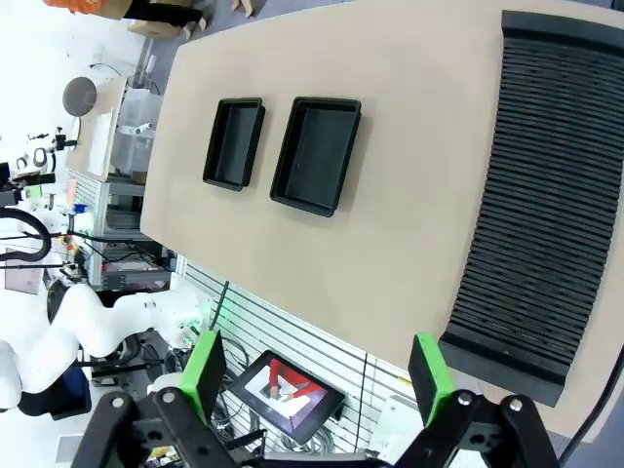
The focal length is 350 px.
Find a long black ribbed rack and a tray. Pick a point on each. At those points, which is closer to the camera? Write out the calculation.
Long black ribbed rack: pixel (529, 285), depth ≈ 36.3 cm
Tray: pixel (322, 131), depth ≈ 58.2 cm
Comparison: 36.3 < 58.2
Closer to the camera: long black ribbed rack
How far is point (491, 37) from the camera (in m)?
0.396
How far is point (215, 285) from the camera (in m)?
0.977
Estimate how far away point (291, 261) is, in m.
0.624
